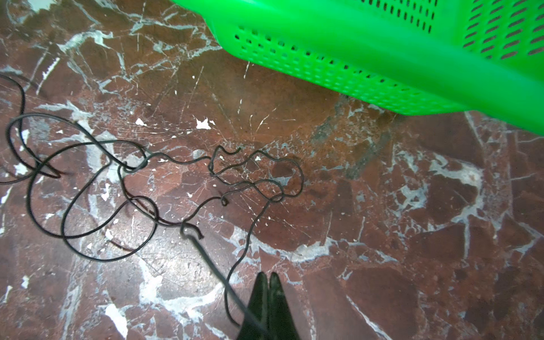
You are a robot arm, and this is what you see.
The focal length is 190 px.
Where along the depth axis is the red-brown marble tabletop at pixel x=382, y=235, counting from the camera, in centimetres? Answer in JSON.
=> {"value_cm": 16.4}
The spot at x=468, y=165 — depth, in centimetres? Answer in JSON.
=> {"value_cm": 17.1}
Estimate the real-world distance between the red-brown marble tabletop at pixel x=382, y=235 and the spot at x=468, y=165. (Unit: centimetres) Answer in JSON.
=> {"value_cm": 9.9}
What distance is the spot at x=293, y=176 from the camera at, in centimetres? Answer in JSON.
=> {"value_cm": 16.1}
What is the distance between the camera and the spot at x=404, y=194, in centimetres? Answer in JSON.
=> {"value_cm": 16.6}
